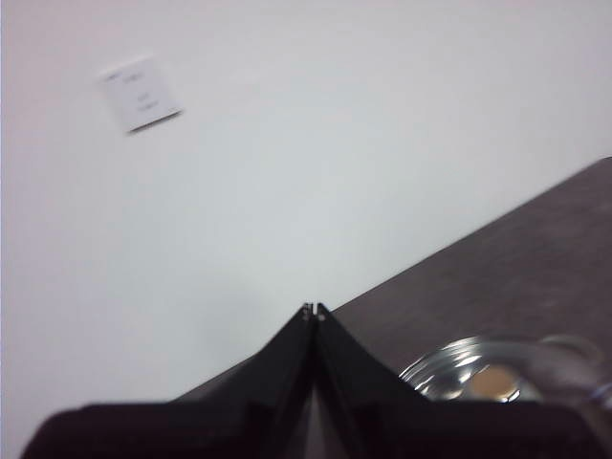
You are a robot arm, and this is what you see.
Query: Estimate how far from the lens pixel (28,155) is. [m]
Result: 0.671 m
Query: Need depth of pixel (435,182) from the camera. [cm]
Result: 92.6 cm
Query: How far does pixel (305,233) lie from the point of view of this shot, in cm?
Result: 84.9 cm
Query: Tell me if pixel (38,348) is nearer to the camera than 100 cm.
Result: yes
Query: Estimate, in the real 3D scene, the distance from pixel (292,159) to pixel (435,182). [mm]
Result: 326 mm
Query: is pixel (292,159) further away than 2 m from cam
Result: no
